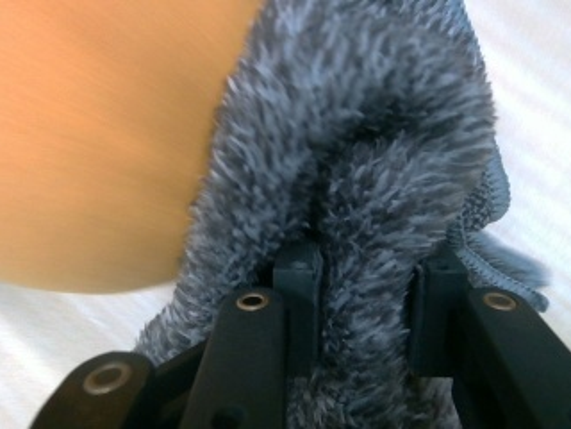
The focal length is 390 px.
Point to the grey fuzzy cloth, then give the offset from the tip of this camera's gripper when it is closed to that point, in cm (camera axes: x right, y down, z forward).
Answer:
(370, 134), offset (-0.1, -2.5, -3.3)

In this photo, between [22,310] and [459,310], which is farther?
[22,310]

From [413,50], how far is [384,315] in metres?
0.05

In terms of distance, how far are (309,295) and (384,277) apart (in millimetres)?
16

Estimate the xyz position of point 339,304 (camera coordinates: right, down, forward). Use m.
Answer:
(0.011, 0.019, 0.080)

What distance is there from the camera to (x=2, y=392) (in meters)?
0.14

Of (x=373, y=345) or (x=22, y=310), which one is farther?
(x=22, y=310)

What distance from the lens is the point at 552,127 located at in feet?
0.46

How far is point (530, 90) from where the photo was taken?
14.3cm

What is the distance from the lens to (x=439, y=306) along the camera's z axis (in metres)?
0.07

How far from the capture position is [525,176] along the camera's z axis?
140mm

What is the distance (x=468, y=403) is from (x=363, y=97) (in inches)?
2.37

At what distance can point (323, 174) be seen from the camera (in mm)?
82

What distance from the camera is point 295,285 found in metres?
0.08

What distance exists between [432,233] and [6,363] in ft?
0.49

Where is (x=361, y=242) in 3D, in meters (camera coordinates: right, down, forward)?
(0.016, 0.006, 0.079)

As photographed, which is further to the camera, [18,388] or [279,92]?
[18,388]

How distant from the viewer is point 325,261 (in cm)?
8.3
